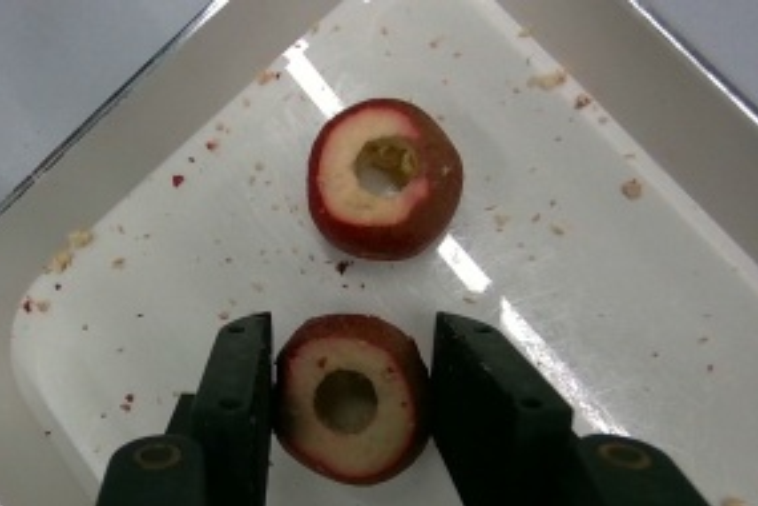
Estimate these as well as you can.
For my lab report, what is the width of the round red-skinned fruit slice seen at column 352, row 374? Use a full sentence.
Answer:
The true width of the round red-skinned fruit slice seen at column 352, row 374 is 0.8 inches.
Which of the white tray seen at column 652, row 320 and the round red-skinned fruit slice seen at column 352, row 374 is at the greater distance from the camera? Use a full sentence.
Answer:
In terms of distance to the camera, between the white tray seen at column 652, row 320 and the round red-skinned fruit slice seen at column 352, row 374 the larger belongs to the white tray.
